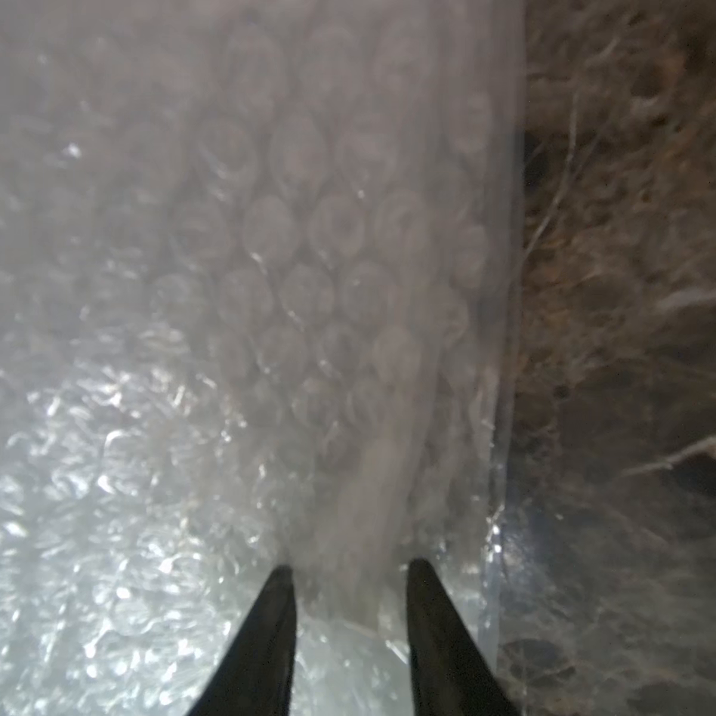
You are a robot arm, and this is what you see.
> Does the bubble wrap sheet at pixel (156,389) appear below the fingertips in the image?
no
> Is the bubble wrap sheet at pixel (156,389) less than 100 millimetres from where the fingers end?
yes
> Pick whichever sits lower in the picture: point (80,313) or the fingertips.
the fingertips
